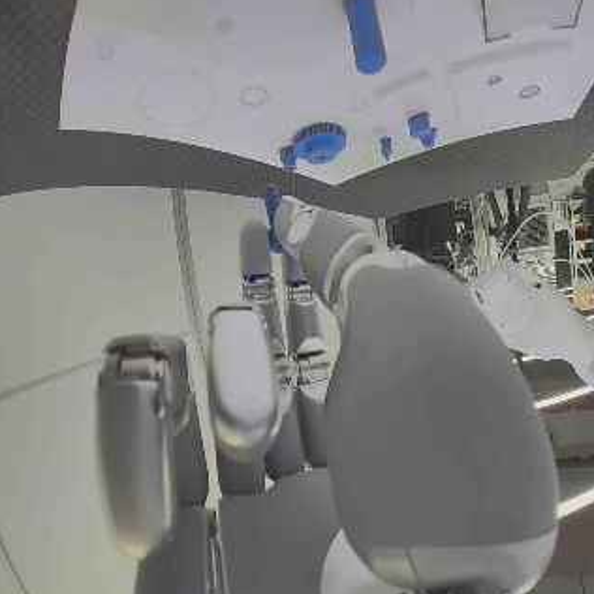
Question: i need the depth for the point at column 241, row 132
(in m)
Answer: about 0.236 m

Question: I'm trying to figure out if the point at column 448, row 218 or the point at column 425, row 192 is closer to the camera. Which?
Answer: the point at column 425, row 192

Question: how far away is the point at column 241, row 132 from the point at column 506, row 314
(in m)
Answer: about 0.401 m

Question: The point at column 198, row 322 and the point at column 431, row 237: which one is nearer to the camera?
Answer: the point at column 198, row 322

